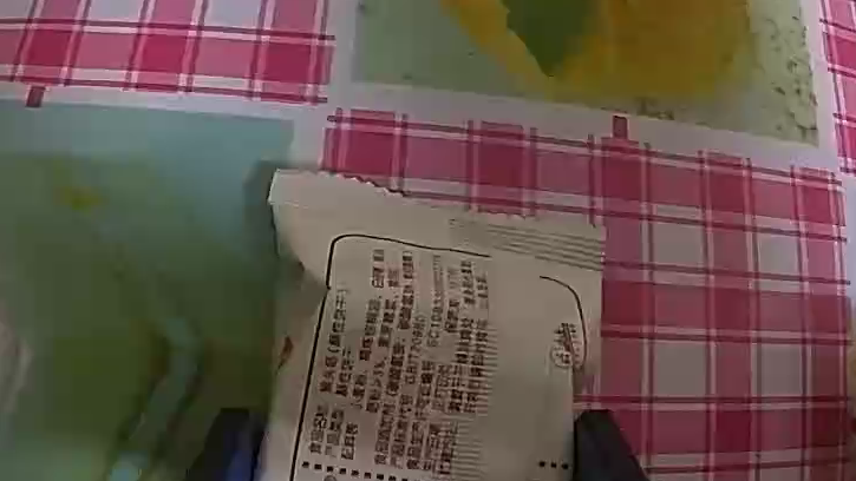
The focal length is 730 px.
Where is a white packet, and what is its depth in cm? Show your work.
Position in the image: (442, 338)
Edge pixels: (271, 412), (569, 440)
Size in pixels = √((569 - 271)² + (440 - 412)²) = 299 px
Real size ≈ 4.7 cm
Distance from the camera = focal length × real size / size in pixels = 730 × 4.7 / 299 = 11.5 cm
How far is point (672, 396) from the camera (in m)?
0.136
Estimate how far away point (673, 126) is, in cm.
14.9
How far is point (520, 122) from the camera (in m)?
0.145
